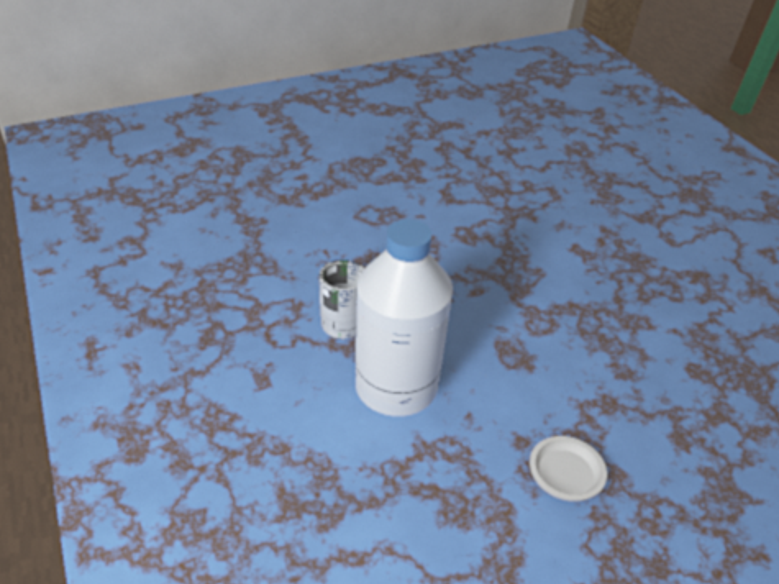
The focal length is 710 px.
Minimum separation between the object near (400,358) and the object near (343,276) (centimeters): 3.0
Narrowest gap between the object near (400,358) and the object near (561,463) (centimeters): 8.9
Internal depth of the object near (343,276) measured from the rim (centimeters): 5.4
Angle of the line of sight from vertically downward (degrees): 48
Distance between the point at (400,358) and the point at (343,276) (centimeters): 13.2
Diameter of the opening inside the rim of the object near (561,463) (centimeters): 4.8
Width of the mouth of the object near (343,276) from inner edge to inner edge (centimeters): 3.5
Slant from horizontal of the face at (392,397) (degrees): 90
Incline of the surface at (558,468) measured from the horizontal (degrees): 0
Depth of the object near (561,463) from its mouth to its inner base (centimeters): 0.7
